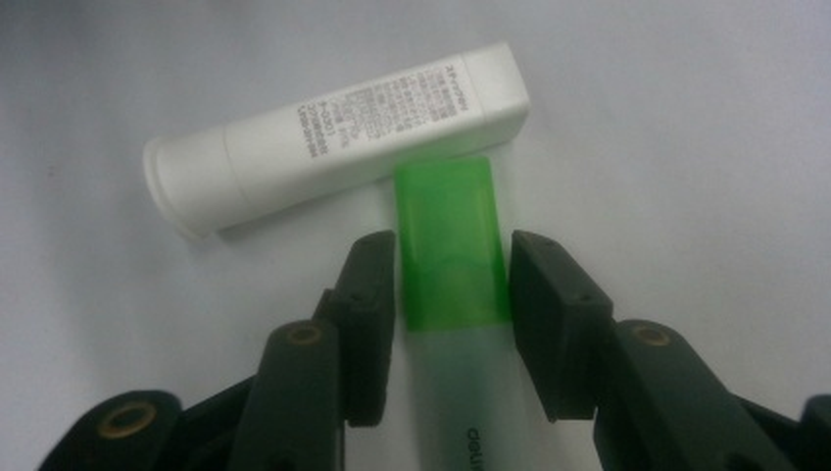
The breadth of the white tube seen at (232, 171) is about 2 centimetres.
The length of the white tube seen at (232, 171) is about 9 centimetres.
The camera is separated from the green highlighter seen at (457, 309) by 9 centimetres.
